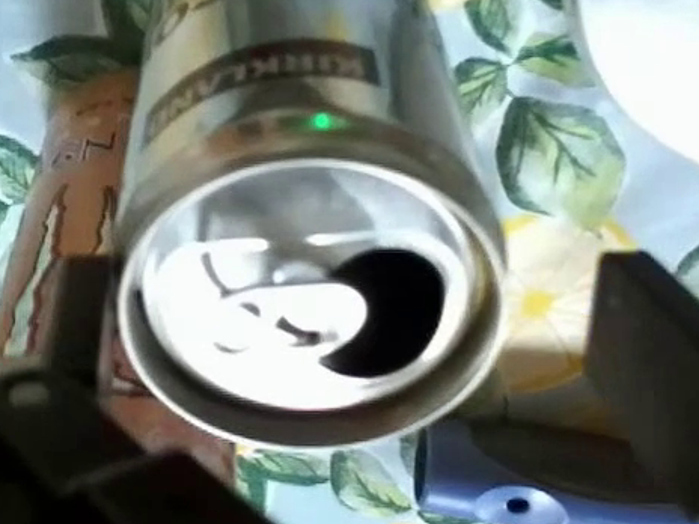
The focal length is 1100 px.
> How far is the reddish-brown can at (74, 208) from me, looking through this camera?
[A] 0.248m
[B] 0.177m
A
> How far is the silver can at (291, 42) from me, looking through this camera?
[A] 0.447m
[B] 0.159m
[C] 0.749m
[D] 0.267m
B
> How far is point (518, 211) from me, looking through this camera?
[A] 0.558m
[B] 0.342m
B
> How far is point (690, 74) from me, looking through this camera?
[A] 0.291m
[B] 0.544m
A
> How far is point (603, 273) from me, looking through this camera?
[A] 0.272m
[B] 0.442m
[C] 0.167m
C
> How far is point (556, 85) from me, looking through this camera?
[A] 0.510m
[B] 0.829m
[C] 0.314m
C
